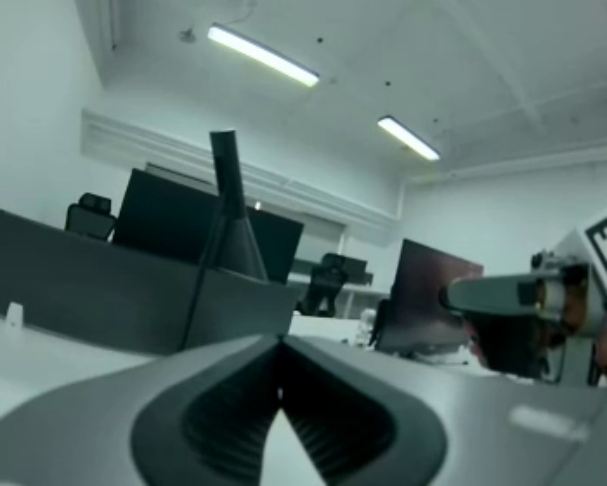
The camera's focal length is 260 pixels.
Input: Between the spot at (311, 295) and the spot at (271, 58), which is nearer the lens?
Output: The spot at (271, 58).
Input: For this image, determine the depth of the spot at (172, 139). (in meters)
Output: About 2.89 m.
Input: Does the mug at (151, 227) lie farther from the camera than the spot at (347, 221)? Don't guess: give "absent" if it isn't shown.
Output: absent
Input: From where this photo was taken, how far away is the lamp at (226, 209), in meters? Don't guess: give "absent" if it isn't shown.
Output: About 0.44 m.
